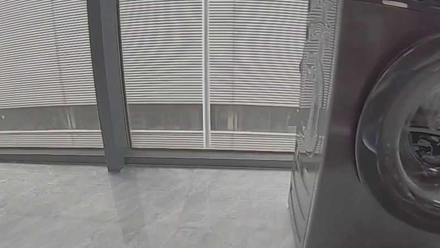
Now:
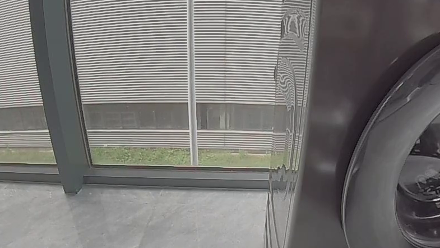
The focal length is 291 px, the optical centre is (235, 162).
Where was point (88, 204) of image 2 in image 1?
[130, 180]
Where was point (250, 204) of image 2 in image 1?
[275, 178]
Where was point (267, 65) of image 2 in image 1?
[289, 61]
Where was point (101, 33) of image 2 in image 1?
[147, 31]
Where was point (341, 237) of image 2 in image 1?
[355, 177]
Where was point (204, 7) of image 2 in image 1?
[238, 12]
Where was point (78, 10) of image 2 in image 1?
[127, 11]
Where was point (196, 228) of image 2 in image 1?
[230, 196]
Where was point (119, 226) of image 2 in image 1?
[163, 195]
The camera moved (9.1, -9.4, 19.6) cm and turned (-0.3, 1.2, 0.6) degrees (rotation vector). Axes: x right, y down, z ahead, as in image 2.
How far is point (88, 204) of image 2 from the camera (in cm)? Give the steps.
Match in image 1: (130, 180)
Lens distortion: too large to triangulate
Depth by eye ≈ 108.4 cm
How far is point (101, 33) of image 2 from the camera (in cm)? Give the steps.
Match in image 1: (147, 31)
Lens distortion: too large to triangulate
Depth by eye ≈ 101.0 cm
